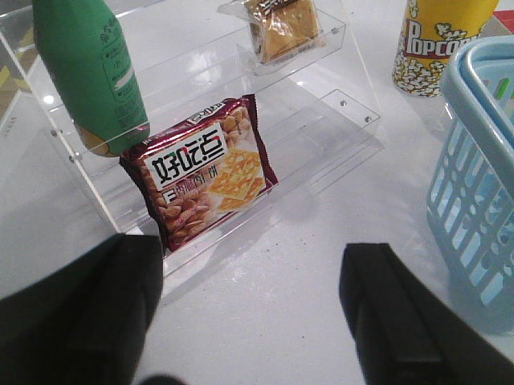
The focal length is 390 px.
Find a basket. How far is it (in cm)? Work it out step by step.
Position in the image: (470, 216)
Endpoints: (470, 42), (470, 292)
Apparent span = 292 - 42 = 250 px
Physical span ≈ 22.6 cm
Distance = focal length * physical span / apparent span = 390 * 22.6 / 250 = 35.3 cm
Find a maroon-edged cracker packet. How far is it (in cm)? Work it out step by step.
Position in the image: (201, 172)
Endpoints: (145, 202), (262, 141)
Apparent span = sqrt((262 - 145)^2 + (202 - 141)^2) = 132 px
Physical span ≈ 13.6 cm
Distance = focal length * physical span / apparent span = 390 * 13.6 / 132 = 40.2 cm
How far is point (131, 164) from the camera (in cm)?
34.7
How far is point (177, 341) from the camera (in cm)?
36.8
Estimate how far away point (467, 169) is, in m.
0.34
